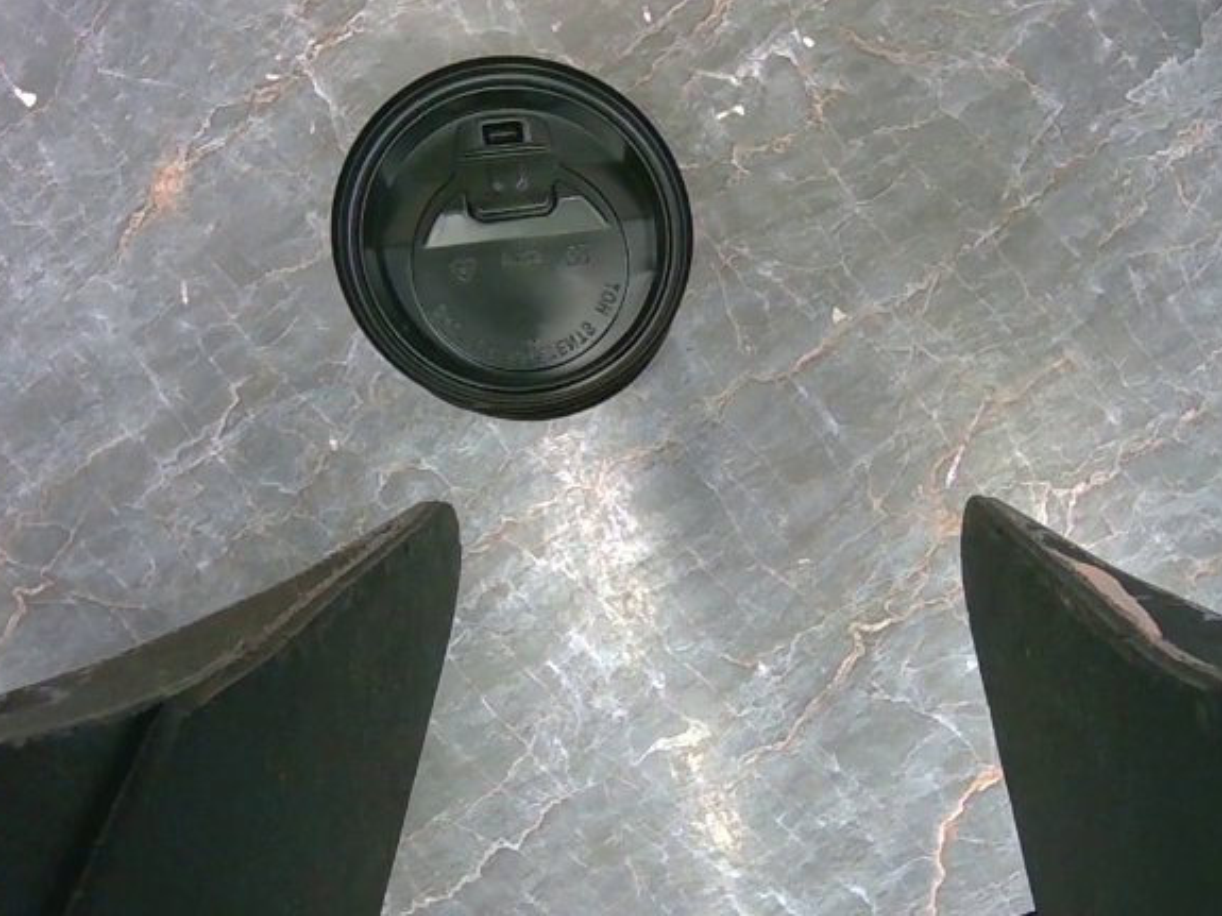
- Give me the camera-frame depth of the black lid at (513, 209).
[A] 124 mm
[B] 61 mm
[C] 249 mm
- [C] 249 mm
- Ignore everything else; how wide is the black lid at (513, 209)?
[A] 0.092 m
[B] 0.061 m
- [A] 0.092 m
